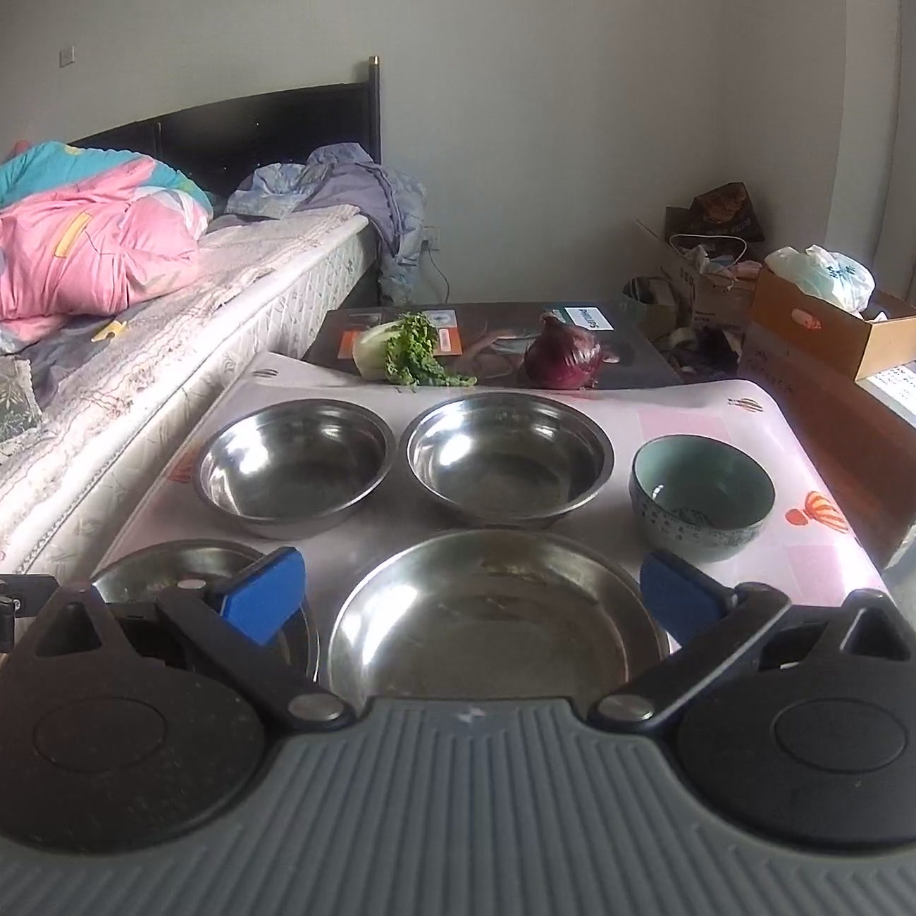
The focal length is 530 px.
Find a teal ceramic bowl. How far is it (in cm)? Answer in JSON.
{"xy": [703, 500], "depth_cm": 40.2}
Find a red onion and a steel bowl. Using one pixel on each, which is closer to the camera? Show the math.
Red onion: at (562, 361), depth ≈ 64.5 cm
Steel bowl: at (507, 459), depth ≈ 46.6 cm
Compare the depths: 46.6 < 64.5
Closer to the camera: steel bowl
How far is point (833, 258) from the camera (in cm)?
84.0
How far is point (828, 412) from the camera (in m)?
0.869
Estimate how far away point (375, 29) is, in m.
1.418
